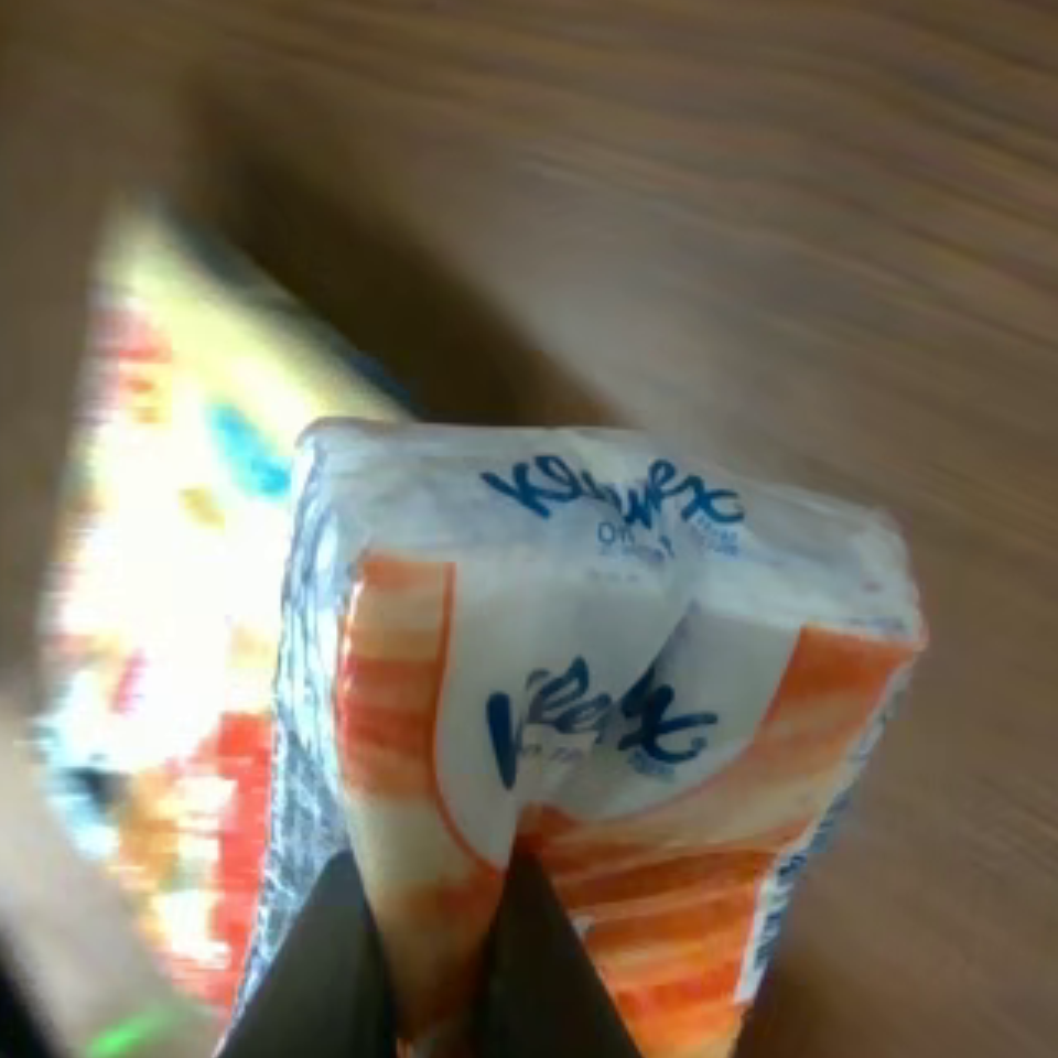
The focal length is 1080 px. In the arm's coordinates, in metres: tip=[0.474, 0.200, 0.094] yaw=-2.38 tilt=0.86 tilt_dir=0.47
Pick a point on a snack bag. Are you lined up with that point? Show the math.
Snack bag: pixel (603, 626)
Where the gripper would land if lowered vertically: (938, 654)
Offset right in the image ≈ 0.019 m, ignoring height (the point only appears left of the landing spot because of the viewpoint)
Offset up in the image ≈ 0.032 m
Image right, in the arm's axes = (cos(yaw), sin(yaw)) = (cos(-2.38), sin(-2.38)) = (-0.724, -0.690)
Image up, in the arm's axes = (-sin(yaw), cos(yaw)) = (0.690, -0.724)
Move = offset right * image right + offset up * image up = 0.019 * (-0.724, -0.690) + 0.032 * (0.690, -0.724) = (0.008, -0.036) m
Target = tip + move = (0.474, 0.200) + (0.008, -0.036) = (0.482, 0.164) m
Length of the move = sqrt(0.008^2 + (-0.036)^2) = 0.037 m
Lined up (within 0.02 m)? 0.037 >= 0.02, so no
